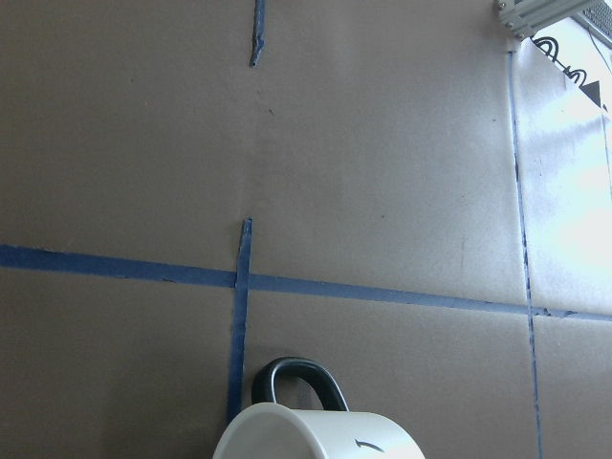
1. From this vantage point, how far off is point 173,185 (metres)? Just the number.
0.252
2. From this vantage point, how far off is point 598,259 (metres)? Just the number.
0.702
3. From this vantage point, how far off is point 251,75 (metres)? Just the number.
0.301
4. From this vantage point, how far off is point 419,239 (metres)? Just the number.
0.398
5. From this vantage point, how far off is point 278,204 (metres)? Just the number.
0.300
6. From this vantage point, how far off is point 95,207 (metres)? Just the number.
0.223
